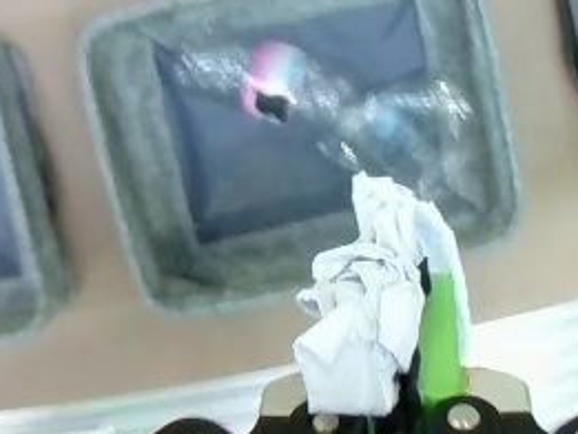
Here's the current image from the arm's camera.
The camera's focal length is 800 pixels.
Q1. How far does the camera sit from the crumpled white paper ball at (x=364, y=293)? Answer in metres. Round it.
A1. ~0.13 m

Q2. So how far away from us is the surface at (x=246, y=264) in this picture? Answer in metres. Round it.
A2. ~0.65 m

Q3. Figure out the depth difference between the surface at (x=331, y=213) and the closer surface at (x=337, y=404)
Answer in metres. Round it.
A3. ~0.52 m

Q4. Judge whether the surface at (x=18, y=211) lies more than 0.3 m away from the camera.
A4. Yes

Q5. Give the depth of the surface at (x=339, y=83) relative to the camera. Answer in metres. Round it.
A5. ~0.60 m

